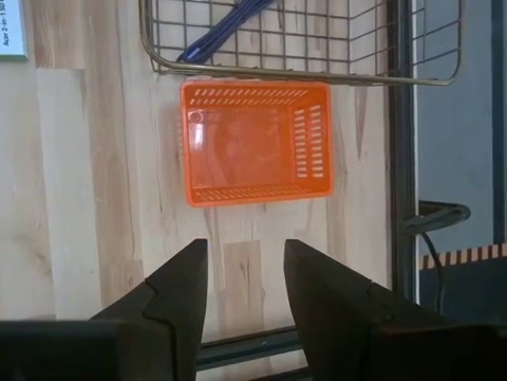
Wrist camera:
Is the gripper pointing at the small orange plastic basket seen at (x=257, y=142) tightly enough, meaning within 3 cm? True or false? False.
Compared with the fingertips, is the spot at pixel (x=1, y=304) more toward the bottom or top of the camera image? Bottom.
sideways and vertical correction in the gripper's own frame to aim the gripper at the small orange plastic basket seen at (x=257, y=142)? 3.7 cm to the right, then 2.8 cm down.
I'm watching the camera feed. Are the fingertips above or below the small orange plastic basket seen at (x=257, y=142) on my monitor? Below.
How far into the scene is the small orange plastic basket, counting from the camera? Roughly 38.4 cm.
